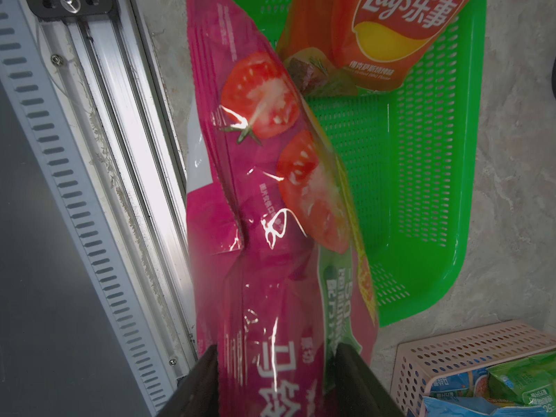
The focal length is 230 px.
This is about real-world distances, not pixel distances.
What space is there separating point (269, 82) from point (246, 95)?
10 millimetres

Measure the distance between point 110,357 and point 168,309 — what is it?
0.094 m

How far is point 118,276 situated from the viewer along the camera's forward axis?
29.1cm

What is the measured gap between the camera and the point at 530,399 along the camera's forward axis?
364mm

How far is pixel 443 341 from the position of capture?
43.0cm

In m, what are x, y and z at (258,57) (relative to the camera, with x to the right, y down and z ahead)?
(-0.008, -0.055, 0.094)

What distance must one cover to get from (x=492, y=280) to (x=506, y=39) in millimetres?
392

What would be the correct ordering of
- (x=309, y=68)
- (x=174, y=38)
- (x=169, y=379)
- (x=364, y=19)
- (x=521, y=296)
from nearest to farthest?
(x=364, y=19) < (x=309, y=68) < (x=174, y=38) < (x=169, y=379) < (x=521, y=296)

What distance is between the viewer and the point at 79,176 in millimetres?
264

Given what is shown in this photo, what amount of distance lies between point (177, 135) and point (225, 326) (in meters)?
0.259

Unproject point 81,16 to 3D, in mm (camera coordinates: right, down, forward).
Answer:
(-192, -174, 238)

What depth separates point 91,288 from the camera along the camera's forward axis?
0.285m

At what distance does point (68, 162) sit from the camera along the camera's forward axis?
0.260 metres

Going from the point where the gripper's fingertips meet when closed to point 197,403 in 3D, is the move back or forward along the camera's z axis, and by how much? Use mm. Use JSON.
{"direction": "back", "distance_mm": 34}

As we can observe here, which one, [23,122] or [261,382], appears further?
[23,122]

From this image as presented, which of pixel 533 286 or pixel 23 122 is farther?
pixel 533 286

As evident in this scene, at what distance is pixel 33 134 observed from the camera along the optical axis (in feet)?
0.816

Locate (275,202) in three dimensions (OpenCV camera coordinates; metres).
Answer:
(-0.001, -0.002, 0.084)

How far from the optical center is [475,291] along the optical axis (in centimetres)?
45.0

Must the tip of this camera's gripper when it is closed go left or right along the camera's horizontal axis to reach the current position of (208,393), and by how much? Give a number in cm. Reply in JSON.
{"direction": "left", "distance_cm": 2.1}

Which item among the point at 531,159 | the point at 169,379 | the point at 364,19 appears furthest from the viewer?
the point at 531,159

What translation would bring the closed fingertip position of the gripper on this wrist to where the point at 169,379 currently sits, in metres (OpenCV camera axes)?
(-0.159, 0.176, 0.236)

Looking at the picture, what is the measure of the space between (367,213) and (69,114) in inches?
15.10

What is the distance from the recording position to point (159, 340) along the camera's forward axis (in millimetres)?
316

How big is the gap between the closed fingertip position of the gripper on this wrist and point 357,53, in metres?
0.229

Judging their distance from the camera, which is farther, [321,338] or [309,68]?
[309,68]

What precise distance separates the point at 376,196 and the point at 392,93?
13.1cm
